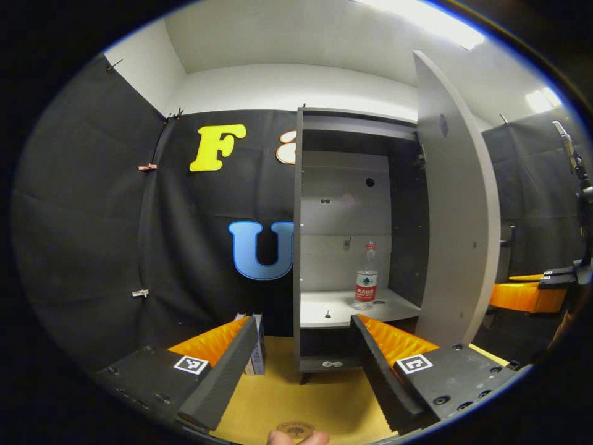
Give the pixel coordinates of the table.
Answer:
[304,395]

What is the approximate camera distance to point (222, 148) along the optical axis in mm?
902

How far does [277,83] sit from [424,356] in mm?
1463

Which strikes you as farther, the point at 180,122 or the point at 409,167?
the point at 180,122

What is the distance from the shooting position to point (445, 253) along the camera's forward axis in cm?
36.6

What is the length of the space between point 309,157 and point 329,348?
810 mm

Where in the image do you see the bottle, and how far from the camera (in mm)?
(366, 279), 510 mm

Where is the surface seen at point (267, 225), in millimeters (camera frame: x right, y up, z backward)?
(-127, -17, -864)

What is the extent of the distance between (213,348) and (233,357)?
14mm

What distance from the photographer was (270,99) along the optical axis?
0.980 m

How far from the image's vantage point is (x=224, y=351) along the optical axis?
88 mm

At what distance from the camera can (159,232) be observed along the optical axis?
80.9 centimetres

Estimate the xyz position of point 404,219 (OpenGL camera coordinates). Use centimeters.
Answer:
(36.9, 1.5, -60.1)

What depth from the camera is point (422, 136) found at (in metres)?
0.440

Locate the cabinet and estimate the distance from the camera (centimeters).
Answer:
[341, 247], 71.3 centimeters

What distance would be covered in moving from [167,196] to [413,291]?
1.115 metres

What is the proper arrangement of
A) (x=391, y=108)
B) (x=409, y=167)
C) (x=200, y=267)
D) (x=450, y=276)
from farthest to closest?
(x=391, y=108) → (x=200, y=267) → (x=409, y=167) → (x=450, y=276)

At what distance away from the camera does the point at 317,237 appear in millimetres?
720

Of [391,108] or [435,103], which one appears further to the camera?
[391,108]

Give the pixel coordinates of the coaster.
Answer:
(296, 428)

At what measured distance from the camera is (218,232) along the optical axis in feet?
2.803
